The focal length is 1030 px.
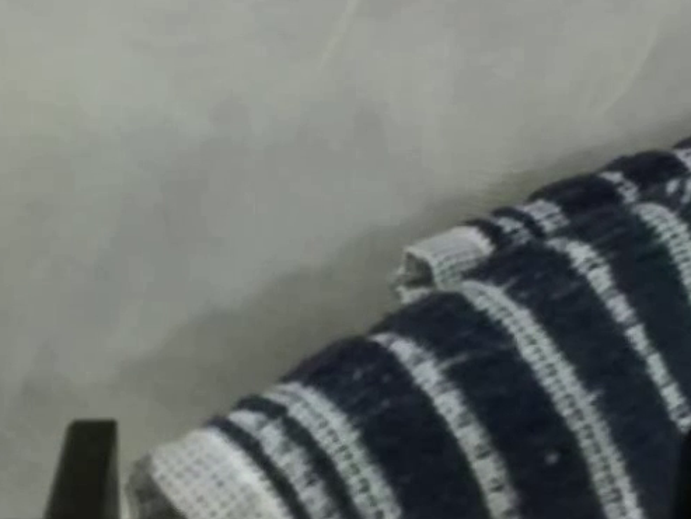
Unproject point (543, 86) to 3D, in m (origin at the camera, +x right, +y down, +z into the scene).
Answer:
(0.040, -0.035, 0.224)

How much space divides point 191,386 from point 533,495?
6.1 centimetres

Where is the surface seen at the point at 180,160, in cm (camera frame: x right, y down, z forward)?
(-3.0, -1.8, 18.8)

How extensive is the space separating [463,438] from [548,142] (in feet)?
0.27

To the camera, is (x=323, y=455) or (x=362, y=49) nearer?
(x=323, y=455)

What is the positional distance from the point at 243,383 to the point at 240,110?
5.1 centimetres

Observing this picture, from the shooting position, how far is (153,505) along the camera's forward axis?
0.15 m

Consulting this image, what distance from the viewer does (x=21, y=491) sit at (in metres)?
0.17

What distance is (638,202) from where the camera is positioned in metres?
0.20

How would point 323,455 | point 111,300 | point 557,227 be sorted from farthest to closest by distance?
1. point 557,227
2. point 111,300
3. point 323,455

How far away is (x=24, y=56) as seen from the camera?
0.582ft

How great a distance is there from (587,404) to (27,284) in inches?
3.80

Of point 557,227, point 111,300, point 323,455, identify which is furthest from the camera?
point 557,227

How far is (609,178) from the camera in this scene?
0.698 ft

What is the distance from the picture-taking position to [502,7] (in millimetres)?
223

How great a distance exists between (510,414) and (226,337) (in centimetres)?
5.3

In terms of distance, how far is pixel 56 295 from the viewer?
0.17 m

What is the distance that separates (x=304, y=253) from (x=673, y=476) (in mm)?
75

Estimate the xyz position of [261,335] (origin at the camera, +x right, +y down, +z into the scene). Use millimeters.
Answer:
(-16, 14, 190)

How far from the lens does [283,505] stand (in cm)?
14.9

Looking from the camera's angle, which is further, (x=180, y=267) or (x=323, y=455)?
(x=180, y=267)

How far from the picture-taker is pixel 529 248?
0.18m

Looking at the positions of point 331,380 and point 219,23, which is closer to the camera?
point 331,380
